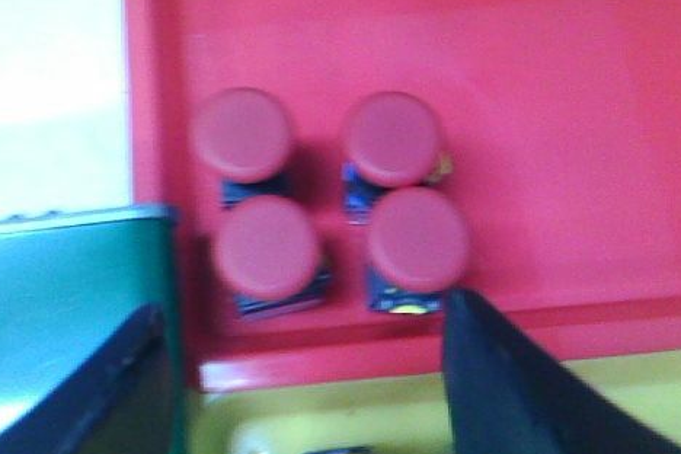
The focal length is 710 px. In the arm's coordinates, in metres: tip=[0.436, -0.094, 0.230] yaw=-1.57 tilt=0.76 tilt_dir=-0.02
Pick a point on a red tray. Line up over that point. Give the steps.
Red tray: pixel (563, 26)
Where the gripper would land: (310, 421)
Offset right in the image ≈ 0.134 m
Offset up in the image ≈ 0.187 m
Image right, in the arm's axes = (cos(yaw), sin(yaw)) = (cos(-1.57), sin(-1.57)) = (0.001, -1.000)
Image up, in the arm's axes = (-sin(yaw), cos(yaw)) = (1.000, 0.001)
Move = offset right × image right + offset up × image up = 0.134 × (0.001, -1.000) + 0.187 × (1.000, 0.001) = (0.187, -0.134) m
Target = tip + move = (0.436, -0.094) + (0.187, -0.134) = (0.623, -0.228) m
Length of the move = √(0.187² + (-0.134)²) = 0.230 m
Lined up before moving (within 0.02 m)? 0.230 ≥ 0.02, so no
